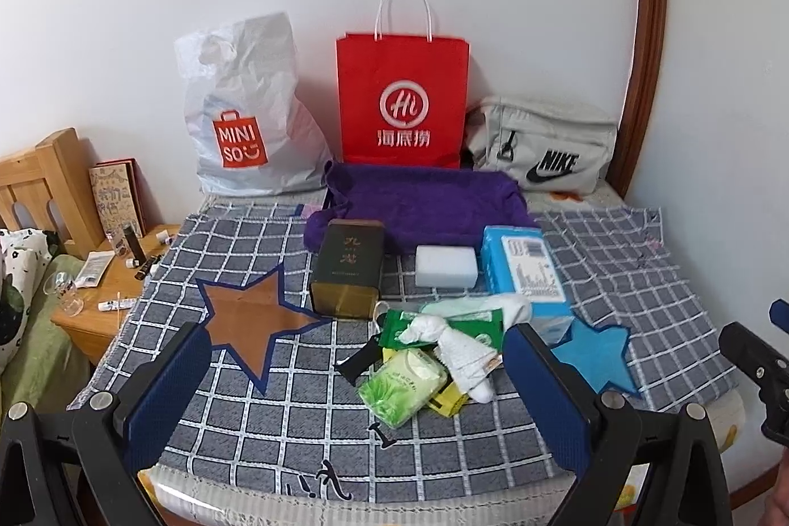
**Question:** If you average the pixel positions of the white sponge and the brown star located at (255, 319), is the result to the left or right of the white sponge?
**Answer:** Left

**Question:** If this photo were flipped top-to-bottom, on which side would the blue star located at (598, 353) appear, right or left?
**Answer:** Right

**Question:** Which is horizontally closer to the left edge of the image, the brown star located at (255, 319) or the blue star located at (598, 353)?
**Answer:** The brown star

